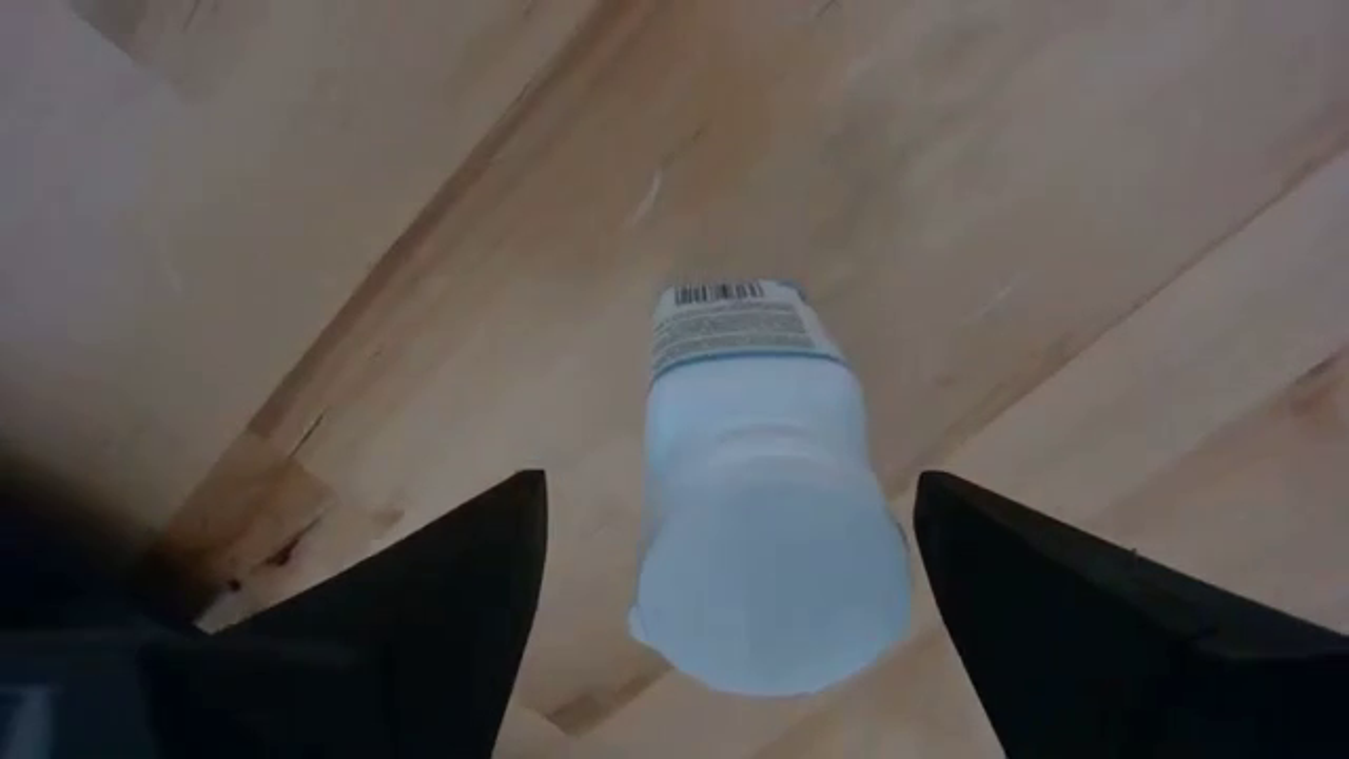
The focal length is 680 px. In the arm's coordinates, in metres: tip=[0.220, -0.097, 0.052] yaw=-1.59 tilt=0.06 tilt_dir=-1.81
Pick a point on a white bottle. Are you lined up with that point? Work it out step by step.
White bottle: at (770, 610)
Where the gripper would land: (742, 504)
Offset right in the image ≈ 0.002 m
Offset up in the image ≈ -0.008 m
Image right, in the arm's axes = (cos(yaw), sin(yaw)) = (cos(-1.59), sin(-1.59)) = (-0.019, -1.000)
Image up, in the arm's axes = (-sin(yaw), cos(yaw)) = (1.000, -0.019)
Move = offset right * image right + offset up * image up = 0.002 * (-0.019, -1.000) + (-0.008) * (1.000, -0.019) = (-0.008, -0.002) m
Target = tip + move = (0.220, -0.097) + (-0.008, -0.002) = (0.212, -0.099) m
Distance to move = sqrt((-0.008)^2 + (-0.002)^2) = 0.008 m
Lined up (within 0.02 m)? 0.008 < 0.02, so yes
